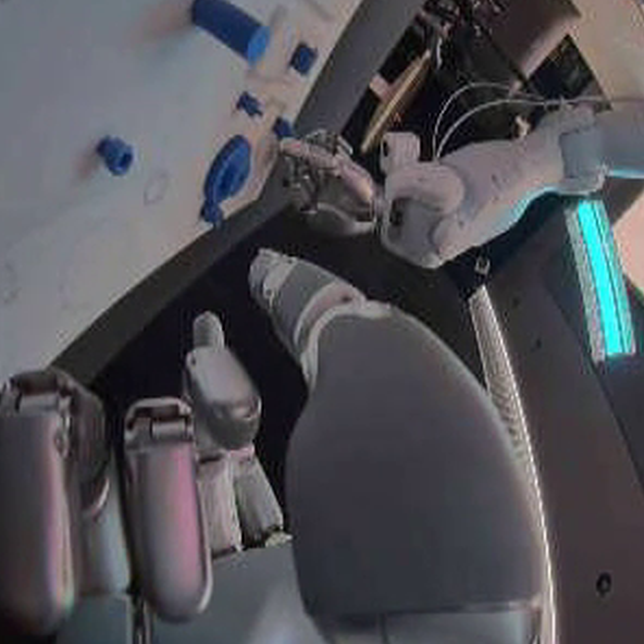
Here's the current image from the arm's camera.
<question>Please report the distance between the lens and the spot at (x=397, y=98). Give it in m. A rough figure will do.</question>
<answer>Around 1.43 meters.</answer>
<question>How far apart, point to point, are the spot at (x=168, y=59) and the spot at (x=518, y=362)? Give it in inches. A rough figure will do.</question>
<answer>Approximately 87 inches.</answer>
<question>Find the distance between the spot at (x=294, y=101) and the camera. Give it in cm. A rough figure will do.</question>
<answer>It's about 33 centimeters away.</answer>
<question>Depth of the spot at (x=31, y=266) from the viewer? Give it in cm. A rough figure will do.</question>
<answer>It's roughly 10 centimeters from the lens.</answer>
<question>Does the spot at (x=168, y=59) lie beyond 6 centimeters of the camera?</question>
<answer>yes</answer>
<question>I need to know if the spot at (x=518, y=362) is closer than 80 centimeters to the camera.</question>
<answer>no</answer>
